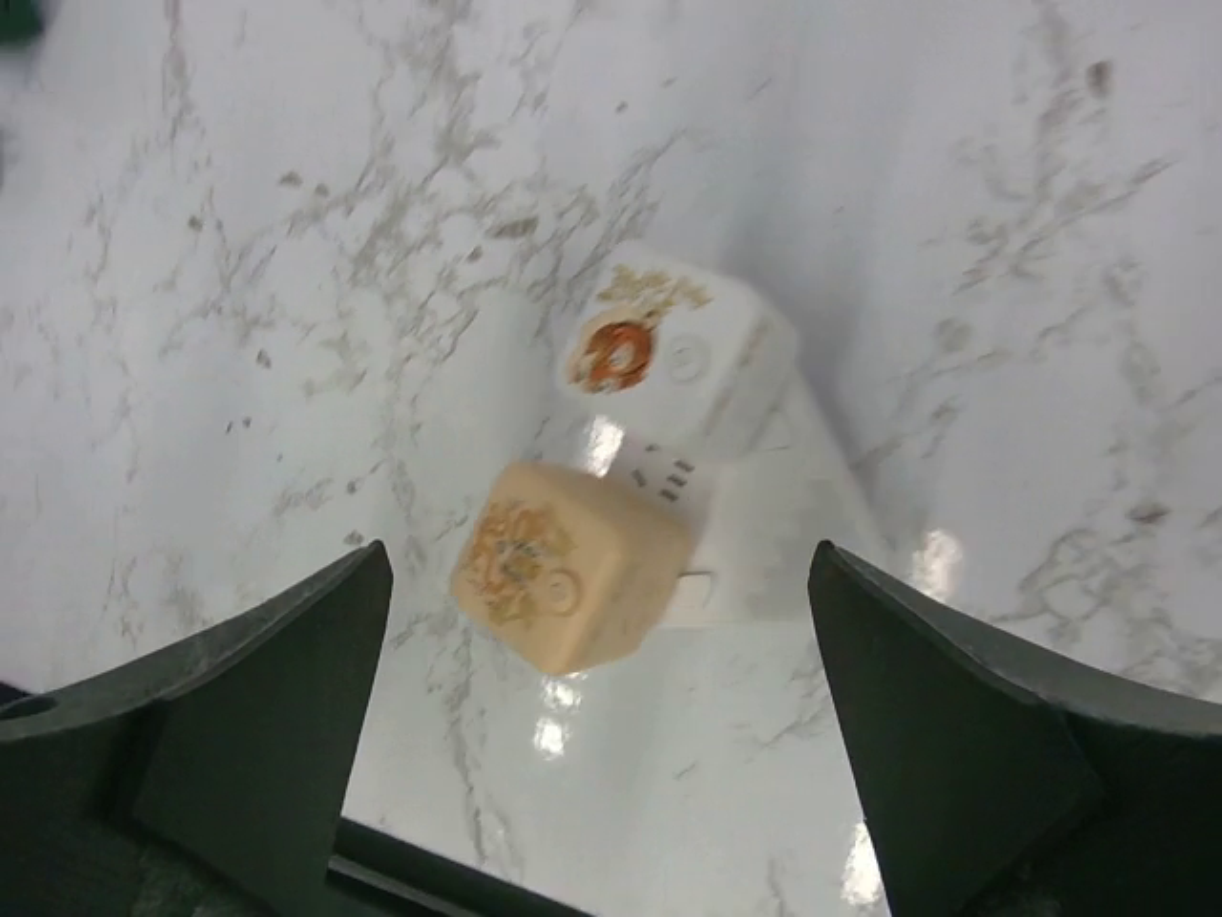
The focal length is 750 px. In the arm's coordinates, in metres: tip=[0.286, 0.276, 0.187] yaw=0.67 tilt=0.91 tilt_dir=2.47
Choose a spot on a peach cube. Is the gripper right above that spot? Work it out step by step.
Peach cube: at (564, 562)
Spot straight below the gripper: (704, 520)
Offset right in the image ≈ -0.037 m
Offset up in the image ≈ -0.010 m
Image right, in the arm's axes = (cos(yaw), sin(yaw)) = (cos(0.67), sin(0.67)) = (0.784, 0.621)
Image up, in the arm's axes = (-sin(yaw), cos(yaw)) = (-0.621, 0.784)
Move = offset right × image right + offset up × image up = -0.037 × (0.784, 0.621) + (-0.010) × (-0.621, 0.784) = (-0.023, -0.031) m
Target = tip + move = (0.286, 0.276) + (-0.023, -0.031) = (0.263, 0.245) m
Length of the move = √((-0.023)² + (-0.031)²) = 0.039 m
Lined up (within 0.02 m)? 0.039 ≥ 0.02, so no
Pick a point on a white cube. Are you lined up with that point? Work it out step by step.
White cube: at (661, 354)
Spot straight below the gripper: (704, 520)
Offset right in the image ≈ -0.005 m
Offset up in the image ≈ 0.055 m
Image right, in the arm's axes = (cos(yaw), sin(yaw)) = (cos(0.67), sin(0.67)) = (0.784, 0.621)
Image up, in the arm's axes = (-sin(yaw), cos(yaw)) = (-0.621, 0.784)
Move = offset right × image right + offset up × image up = -0.005 × (0.784, 0.621) + 0.055 × (-0.621, 0.784) = (-0.038, 0.040) m
Target = tip + move = (0.286, 0.276) + (-0.038, 0.040) = (0.248, 0.316) m
Length of the move = √((-0.038)² + 0.040²) = 0.055 m
Lined up (within 0.02 m)? 0.055 ≥ 0.02, so no
